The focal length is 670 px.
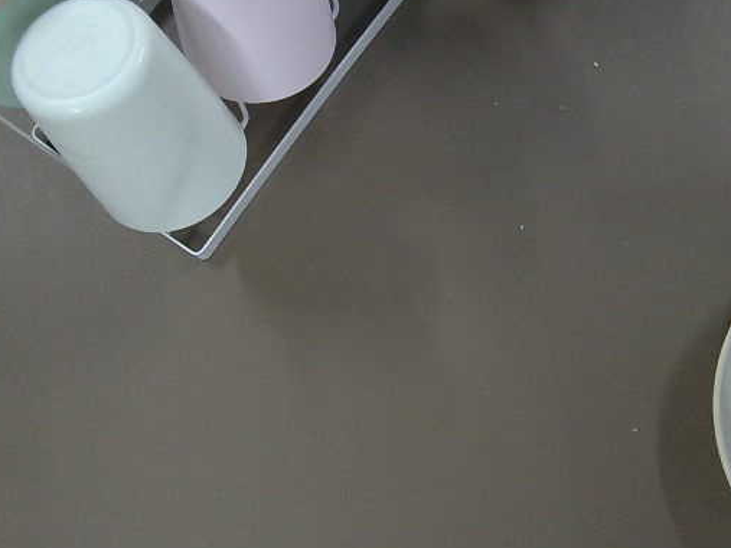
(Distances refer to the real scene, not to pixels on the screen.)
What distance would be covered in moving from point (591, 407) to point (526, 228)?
10.7 centimetres

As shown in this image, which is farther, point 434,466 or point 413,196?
point 413,196

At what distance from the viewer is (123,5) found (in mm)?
255

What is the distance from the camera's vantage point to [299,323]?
38.9 cm

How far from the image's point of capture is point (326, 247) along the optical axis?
39.6cm

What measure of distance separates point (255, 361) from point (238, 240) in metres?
0.073

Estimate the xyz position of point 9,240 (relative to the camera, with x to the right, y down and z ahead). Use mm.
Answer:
(-216, -21, 410)

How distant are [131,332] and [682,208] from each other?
12.92 inches

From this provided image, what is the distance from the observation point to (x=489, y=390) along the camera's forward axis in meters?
0.374

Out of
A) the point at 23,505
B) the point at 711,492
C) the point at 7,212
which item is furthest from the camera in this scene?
the point at 7,212

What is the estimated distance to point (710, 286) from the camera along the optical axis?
377 millimetres

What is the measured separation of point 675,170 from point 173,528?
0.352 metres

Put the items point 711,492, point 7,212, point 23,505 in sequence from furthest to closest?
1. point 7,212
2. point 23,505
3. point 711,492

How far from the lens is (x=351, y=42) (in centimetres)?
41.5

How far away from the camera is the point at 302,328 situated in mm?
388

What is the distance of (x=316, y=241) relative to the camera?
397 millimetres

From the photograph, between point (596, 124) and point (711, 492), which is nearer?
point (711, 492)

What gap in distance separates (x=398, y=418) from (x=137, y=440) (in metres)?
0.149

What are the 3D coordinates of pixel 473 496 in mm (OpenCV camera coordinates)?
(59, 122, 365)

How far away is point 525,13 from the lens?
0.413 metres

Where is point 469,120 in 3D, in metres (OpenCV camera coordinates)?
(0.062, -0.092, 0.403)

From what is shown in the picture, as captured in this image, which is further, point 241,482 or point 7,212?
point 7,212

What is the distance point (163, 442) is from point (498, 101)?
27.9 centimetres
